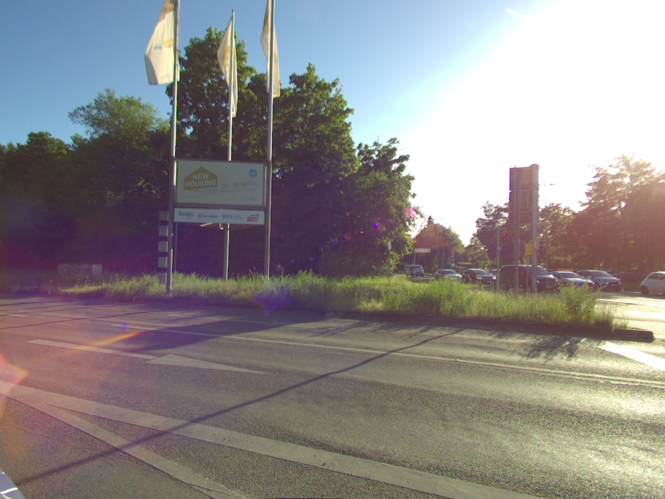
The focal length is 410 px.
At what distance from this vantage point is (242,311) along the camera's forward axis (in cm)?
1114

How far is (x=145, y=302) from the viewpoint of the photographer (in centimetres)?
1276

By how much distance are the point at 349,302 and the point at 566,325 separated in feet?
16.3

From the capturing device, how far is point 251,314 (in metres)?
10.4

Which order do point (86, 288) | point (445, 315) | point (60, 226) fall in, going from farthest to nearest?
point (60, 226), point (86, 288), point (445, 315)

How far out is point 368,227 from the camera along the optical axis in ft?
106

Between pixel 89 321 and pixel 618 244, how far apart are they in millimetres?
94949

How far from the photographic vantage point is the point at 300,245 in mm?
33154

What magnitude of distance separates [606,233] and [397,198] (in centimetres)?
5502

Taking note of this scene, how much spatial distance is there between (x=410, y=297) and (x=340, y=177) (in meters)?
23.6

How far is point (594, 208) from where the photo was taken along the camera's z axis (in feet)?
248

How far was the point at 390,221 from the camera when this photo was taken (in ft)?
116

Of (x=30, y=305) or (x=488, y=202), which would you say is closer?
(x=30, y=305)

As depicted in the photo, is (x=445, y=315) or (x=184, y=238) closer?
(x=445, y=315)

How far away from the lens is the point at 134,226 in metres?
35.5

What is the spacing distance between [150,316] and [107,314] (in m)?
1.32

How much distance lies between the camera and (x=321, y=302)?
429 inches

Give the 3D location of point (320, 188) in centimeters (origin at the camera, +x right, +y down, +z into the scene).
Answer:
(-102, -489, 3420)

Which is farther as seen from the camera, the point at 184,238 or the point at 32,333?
the point at 184,238

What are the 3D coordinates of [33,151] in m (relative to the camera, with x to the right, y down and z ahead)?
(-37.35, -11.83, 49.30)

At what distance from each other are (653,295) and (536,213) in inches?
337

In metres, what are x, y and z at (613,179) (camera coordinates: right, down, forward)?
(47.24, -11.48, 73.41)

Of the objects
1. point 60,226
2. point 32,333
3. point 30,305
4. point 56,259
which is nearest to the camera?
point 32,333
